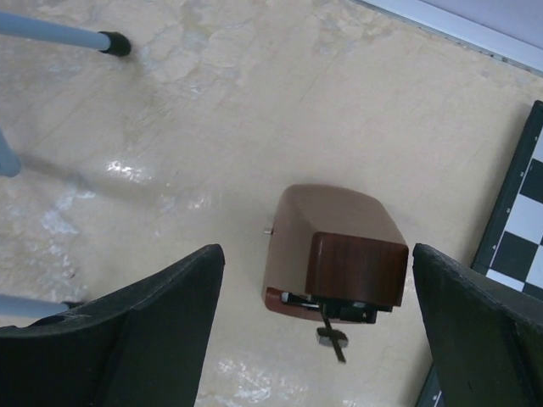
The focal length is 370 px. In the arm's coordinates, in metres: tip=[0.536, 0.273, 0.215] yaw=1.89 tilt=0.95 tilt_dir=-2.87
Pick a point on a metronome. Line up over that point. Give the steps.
Metronome: at (336, 254)
Going straight down, the gripper lands at: (315, 273)
Offset right in the picture ≈ 0.008 m
Offset up in the picture ≈ 0.007 m
Picture right, in the arm's axes = (cos(yaw), sin(yaw)) = (cos(1.89), sin(1.89)) = (-0.314, 0.949)
Picture up, in the arm's axes = (-sin(yaw), cos(yaw)) = (-0.949, -0.314)
Move = offset right × picture right + offset up × picture up = 0.008 × (-0.314, 0.949) + 0.007 × (-0.949, -0.314) = (-0.009, 0.005) m
New position = tip + move = (0.536, 0.273) + (-0.009, 0.005) = (0.527, 0.278) m
Length of the move = √((-0.009)² + 0.005²) = 0.010 m
Already lined up (within 0.02 m)? 0.010 < 0.02, so yes
